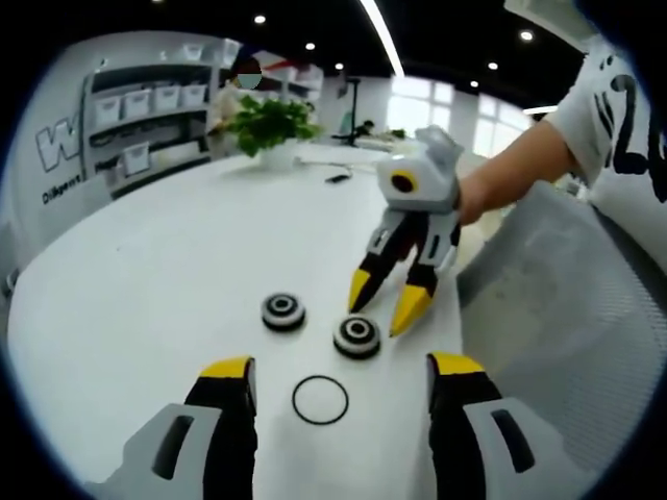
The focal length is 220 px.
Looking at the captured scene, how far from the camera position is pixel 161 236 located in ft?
1.09

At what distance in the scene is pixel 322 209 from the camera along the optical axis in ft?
1.54

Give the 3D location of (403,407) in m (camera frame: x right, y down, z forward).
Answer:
(0.052, 0.121, 0.143)

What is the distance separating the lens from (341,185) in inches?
25.46

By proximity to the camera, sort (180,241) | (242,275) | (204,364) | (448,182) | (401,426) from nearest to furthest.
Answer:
1. (401,426)
2. (204,364)
3. (448,182)
4. (242,275)
5. (180,241)

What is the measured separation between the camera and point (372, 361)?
0.593 feet

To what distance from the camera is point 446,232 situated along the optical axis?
0.20m

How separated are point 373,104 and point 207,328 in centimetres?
509.2

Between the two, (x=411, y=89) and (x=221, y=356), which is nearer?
(x=221, y=356)

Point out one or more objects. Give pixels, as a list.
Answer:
- loose black rubber ring (320, 400)

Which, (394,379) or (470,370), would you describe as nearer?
(470,370)

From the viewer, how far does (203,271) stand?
0.27 m

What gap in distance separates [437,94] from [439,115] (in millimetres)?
514

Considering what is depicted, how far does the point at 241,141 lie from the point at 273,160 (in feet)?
0.50

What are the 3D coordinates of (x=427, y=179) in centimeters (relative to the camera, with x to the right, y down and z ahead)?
(8.1, -7.1, 18.3)

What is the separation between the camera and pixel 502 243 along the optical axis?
242mm

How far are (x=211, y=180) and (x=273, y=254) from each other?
1.996 ft

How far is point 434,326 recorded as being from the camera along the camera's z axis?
21.8 centimetres
